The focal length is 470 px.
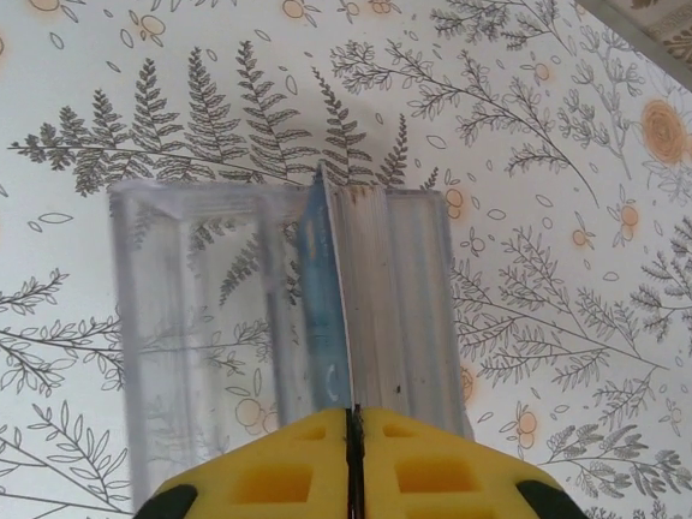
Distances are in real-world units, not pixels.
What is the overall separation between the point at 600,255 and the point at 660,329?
0.060 metres

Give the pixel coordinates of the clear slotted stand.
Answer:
(189, 323)

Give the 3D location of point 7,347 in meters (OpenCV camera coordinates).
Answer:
(-0.103, 0.027, 0.143)

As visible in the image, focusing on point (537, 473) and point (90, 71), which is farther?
point (90, 71)

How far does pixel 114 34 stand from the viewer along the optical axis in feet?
0.536

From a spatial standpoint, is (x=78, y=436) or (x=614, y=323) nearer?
(x=78, y=436)

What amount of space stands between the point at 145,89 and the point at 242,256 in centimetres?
6.9

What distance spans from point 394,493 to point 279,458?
0.019 meters

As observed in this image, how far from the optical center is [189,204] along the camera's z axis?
0.551 ft

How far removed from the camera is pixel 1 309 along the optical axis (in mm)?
143

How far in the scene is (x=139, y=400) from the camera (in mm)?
156

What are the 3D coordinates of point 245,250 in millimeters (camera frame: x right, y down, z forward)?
(-37, -3, 174)

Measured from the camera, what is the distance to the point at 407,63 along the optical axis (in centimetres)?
21.1

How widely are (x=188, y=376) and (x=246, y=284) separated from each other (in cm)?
3.8

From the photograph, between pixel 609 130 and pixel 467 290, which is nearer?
pixel 467 290

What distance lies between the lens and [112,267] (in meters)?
0.156

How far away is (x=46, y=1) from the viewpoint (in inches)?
6.14

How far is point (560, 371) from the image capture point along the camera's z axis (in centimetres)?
22.8
